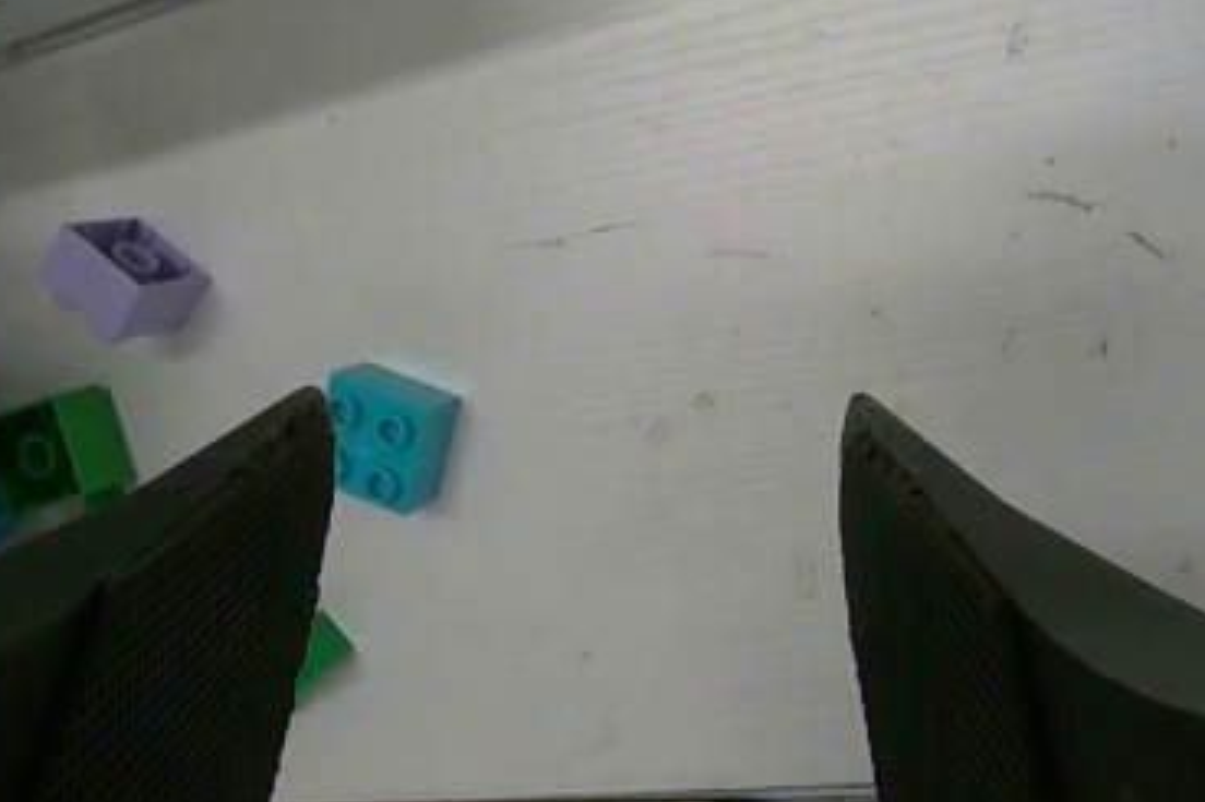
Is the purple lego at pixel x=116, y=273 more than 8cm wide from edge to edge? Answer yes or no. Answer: No.
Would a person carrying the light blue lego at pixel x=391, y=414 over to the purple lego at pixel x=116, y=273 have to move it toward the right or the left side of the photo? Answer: Left.
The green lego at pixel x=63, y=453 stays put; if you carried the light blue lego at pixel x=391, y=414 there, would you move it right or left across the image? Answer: Left.
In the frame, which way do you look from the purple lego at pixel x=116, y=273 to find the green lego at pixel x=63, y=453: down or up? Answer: Down.
